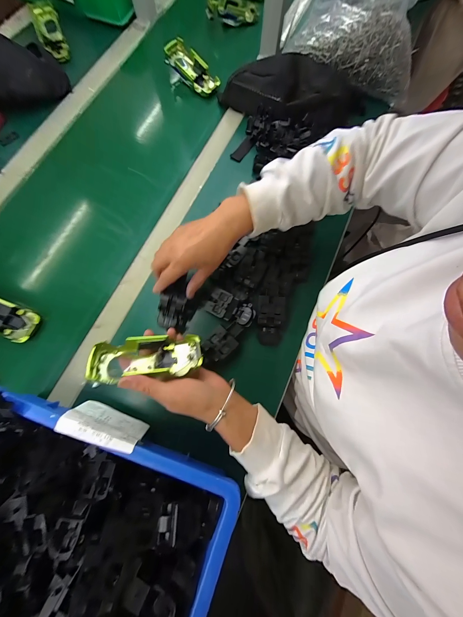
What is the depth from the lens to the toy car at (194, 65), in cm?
52.6
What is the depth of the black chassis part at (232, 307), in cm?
37.7
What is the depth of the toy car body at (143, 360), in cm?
29.0
